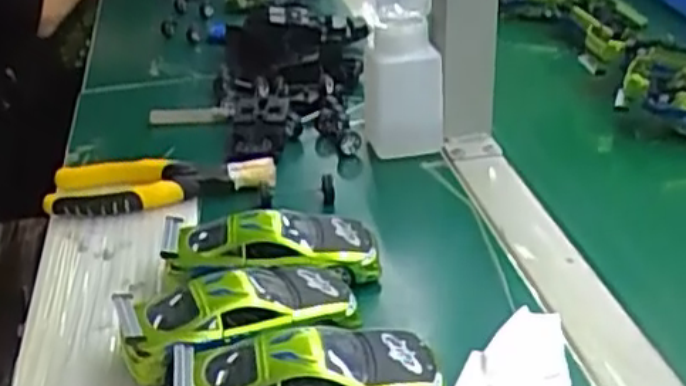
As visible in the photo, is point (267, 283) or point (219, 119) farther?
point (219, 119)

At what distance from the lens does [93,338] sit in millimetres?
503

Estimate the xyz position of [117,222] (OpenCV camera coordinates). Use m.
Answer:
(-0.162, 0.021, 0.615)

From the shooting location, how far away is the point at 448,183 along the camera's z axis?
646mm

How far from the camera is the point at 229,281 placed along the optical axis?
0.47 metres

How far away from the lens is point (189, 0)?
3.618 ft

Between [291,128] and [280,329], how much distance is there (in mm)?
302

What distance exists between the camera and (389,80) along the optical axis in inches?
27.17

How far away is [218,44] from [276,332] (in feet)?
1.87

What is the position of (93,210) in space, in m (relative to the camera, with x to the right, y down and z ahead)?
(-0.185, 0.013, 0.633)

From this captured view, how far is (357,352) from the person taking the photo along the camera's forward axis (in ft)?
1.44

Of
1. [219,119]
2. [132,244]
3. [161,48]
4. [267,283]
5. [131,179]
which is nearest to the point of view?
[267,283]

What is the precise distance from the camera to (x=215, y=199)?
63.9 centimetres

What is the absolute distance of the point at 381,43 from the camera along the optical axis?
65.1 centimetres

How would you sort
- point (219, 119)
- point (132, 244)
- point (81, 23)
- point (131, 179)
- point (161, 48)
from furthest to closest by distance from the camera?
point (81, 23) > point (161, 48) > point (219, 119) > point (131, 179) > point (132, 244)

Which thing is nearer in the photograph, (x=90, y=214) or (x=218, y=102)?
(x=90, y=214)

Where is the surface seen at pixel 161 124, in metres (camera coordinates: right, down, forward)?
(-0.163, -0.062, 0.774)

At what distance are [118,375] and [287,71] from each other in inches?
16.67

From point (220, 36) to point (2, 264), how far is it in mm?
367

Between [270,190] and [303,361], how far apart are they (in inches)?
9.21

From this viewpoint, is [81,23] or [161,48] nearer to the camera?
[161,48]

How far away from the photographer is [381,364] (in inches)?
16.98

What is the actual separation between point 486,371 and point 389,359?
0.05 metres
